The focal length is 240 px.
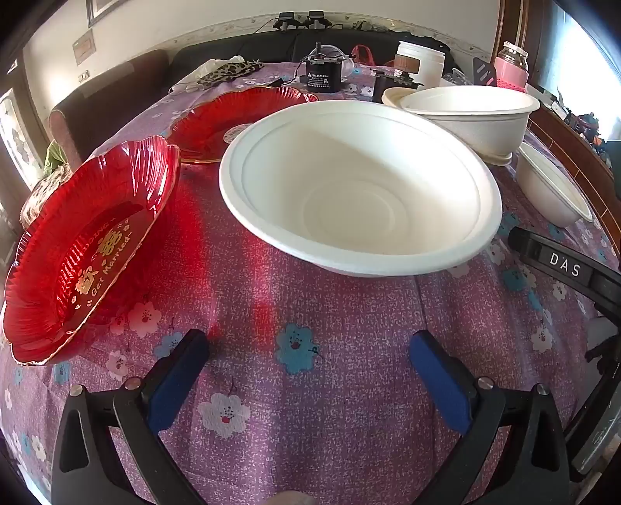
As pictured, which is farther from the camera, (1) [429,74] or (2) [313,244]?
(1) [429,74]

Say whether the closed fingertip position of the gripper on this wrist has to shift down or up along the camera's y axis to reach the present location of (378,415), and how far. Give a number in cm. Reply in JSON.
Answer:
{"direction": "down", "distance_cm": 3.3}

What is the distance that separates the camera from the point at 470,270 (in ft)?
0.42

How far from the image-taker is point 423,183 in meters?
0.14

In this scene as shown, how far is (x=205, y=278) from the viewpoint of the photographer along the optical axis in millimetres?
126

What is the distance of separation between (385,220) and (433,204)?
0.03m

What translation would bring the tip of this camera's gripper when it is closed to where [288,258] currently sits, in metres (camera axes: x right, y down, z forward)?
(-0.011, -0.036, 0.002)

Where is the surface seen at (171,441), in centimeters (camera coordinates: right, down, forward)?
(-6.6, 8.6, 7.6)

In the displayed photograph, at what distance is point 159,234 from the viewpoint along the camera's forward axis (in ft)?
0.36

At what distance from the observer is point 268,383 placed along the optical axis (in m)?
0.10

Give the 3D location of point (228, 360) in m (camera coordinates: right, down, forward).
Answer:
(-0.038, 0.046, 0.101)

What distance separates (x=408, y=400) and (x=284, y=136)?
160 mm

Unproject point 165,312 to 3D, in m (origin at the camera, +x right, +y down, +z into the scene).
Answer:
(-0.080, 0.028, 0.114)

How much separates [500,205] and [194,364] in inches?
6.39

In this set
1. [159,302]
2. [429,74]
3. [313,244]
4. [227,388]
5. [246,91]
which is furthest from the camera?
[429,74]

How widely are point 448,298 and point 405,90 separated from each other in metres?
0.22

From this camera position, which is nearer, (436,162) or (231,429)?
(231,429)

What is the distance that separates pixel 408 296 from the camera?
11.9cm

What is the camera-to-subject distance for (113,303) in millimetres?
89

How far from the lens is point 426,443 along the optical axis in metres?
0.08

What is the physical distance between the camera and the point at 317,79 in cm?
28.8

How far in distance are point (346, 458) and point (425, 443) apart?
3.8cm

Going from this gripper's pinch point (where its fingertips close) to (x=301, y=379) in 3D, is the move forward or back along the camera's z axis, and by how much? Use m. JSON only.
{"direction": "back", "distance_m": 0.033}

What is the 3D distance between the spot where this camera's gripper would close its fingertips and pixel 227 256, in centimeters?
6.1

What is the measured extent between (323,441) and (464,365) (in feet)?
0.22

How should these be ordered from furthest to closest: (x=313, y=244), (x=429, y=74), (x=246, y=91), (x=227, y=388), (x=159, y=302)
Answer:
(x=429, y=74) → (x=246, y=91) → (x=159, y=302) → (x=227, y=388) → (x=313, y=244)

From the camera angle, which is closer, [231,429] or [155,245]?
[231,429]
